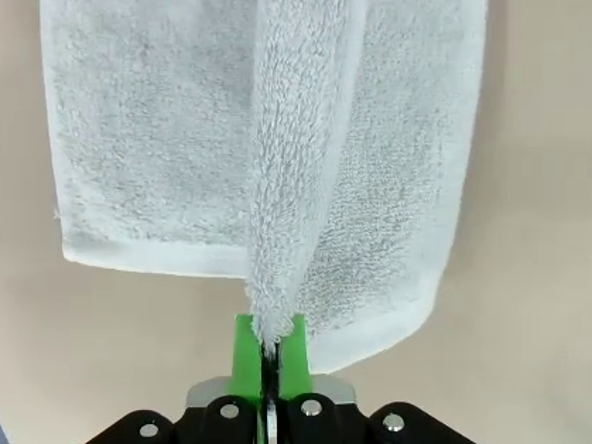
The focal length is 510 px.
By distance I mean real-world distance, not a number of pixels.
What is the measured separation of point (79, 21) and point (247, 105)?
0.305 ft

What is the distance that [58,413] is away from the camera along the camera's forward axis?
32.2 centimetres

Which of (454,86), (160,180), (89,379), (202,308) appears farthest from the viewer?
(89,379)

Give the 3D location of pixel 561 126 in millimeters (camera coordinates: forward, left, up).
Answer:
(226, -131, 46)

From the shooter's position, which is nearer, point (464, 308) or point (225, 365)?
point (464, 308)

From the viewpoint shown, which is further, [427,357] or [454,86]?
[427,357]

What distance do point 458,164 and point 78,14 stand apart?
0.635ft

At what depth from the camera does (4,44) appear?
0.22 metres

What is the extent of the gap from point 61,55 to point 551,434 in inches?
15.06

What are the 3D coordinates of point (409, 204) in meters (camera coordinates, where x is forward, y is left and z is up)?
(0.213, -0.048, 0.007)

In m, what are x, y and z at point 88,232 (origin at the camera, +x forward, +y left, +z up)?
(0.262, 0.112, -0.006)

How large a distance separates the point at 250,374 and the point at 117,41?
0.569 ft

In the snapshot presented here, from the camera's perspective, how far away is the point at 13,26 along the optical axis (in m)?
0.22

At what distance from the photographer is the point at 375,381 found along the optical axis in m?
0.29

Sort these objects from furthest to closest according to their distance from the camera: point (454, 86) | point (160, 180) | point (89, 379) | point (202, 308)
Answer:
1. point (89, 379)
2. point (202, 308)
3. point (160, 180)
4. point (454, 86)

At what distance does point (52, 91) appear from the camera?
0.23 m

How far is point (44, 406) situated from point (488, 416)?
305 millimetres

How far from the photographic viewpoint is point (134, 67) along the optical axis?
22.6 centimetres

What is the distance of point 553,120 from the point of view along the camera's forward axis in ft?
0.74

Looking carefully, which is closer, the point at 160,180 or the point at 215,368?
the point at 160,180

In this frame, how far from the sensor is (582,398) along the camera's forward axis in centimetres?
29.1

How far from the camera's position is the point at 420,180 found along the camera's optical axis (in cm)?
21.5

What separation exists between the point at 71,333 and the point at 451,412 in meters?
0.24
